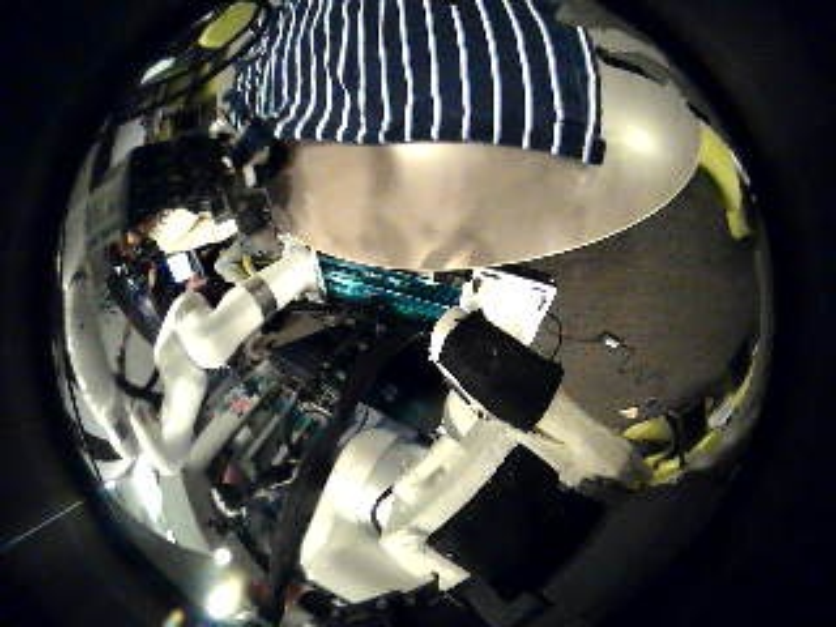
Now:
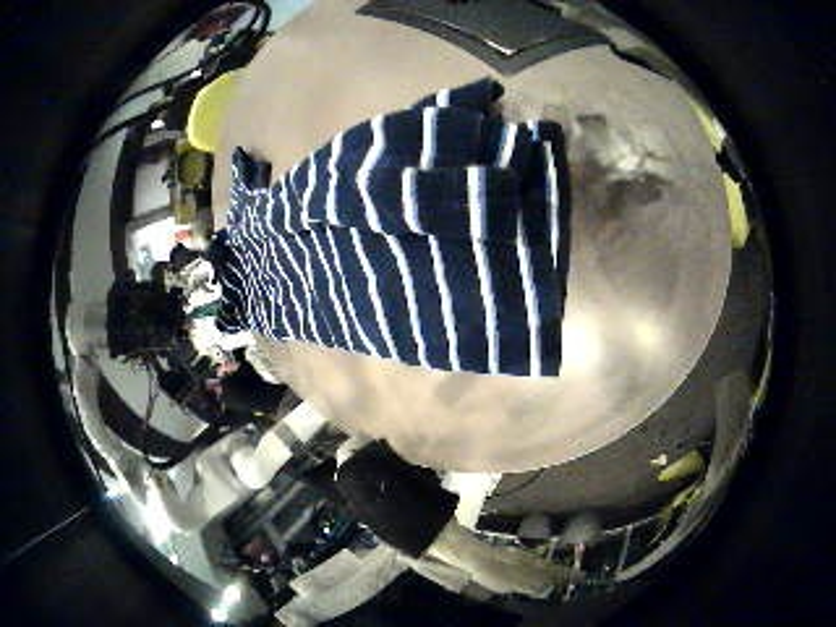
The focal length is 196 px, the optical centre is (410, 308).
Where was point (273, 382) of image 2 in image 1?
hidden
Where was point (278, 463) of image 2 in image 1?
[243, 330]
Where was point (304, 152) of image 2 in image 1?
out of view
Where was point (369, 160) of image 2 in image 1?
out of view
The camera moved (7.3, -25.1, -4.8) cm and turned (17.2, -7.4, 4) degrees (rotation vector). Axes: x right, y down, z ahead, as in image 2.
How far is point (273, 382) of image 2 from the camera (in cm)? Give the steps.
Match in image 1: hidden, so can't triangulate
Estimated depth ≈ 135.1 cm
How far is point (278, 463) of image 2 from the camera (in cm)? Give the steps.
Match in image 1: (243, 330)
Lens distortion: too large to triangulate
Estimated depth ≈ 36.3 cm
